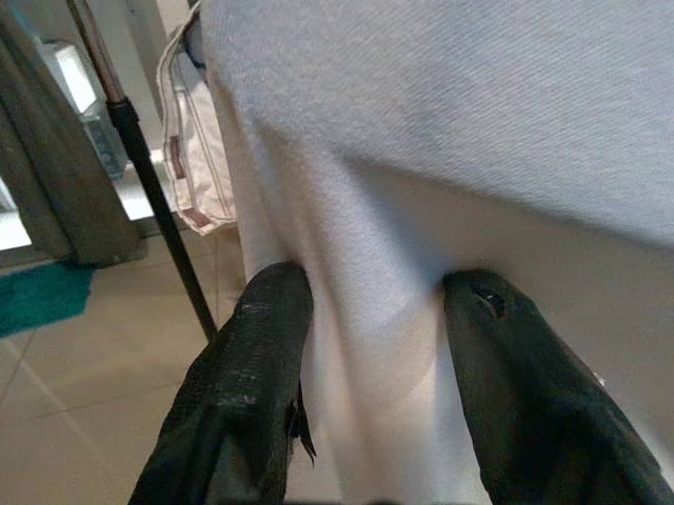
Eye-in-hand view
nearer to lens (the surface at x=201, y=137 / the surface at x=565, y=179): the surface at x=565, y=179
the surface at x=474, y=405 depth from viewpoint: 7.6 cm
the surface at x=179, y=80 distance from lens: 57.8 cm
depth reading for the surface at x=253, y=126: 7.4 cm
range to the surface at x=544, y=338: 6.7 cm
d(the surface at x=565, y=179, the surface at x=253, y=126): 5.2 cm
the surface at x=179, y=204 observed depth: 58.8 cm
